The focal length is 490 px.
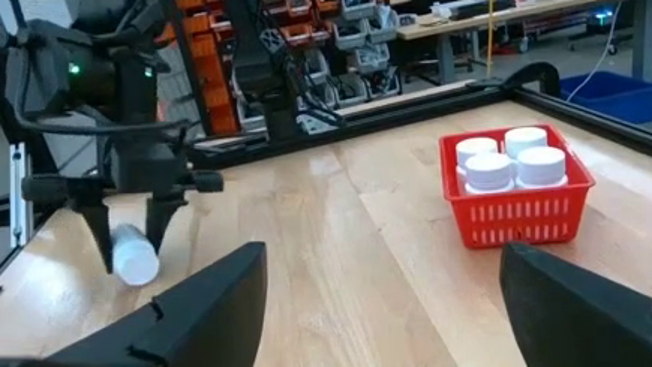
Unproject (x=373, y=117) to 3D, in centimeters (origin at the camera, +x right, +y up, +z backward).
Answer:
(7.7, 10.5, -77.1)

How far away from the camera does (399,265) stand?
1.361 feet

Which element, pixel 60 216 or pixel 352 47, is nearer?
pixel 60 216

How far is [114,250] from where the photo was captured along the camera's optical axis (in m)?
0.468

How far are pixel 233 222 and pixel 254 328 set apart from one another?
47.8 centimetres

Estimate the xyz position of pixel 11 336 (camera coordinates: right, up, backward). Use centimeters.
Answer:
(-28.2, -13.7, -43.6)

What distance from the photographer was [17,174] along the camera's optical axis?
67.2 cm

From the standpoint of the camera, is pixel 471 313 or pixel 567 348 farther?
pixel 471 313

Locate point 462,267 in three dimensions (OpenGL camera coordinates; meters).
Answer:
(0.112, -0.069, -0.394)

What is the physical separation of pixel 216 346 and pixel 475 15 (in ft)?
8.470

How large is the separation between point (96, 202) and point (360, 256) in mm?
254

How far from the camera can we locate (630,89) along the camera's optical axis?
2.679m

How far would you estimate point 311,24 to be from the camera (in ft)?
7.400

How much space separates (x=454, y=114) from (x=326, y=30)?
162.2cm

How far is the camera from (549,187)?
0.371 meters

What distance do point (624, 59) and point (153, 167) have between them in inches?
153.75

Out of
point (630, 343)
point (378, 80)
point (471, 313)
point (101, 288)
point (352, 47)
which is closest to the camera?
point (630, 343)

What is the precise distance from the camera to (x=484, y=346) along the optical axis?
31.1 centimetres

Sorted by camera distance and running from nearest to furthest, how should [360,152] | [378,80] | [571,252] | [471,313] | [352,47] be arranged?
[471,313] → [571,252] → [360,152] → [352,47] → [378,80]

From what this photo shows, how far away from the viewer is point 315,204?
0.561 m

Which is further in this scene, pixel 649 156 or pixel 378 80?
pixel 378 80

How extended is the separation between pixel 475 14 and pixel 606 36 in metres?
2.752

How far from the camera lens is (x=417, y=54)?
290.9 centimetres
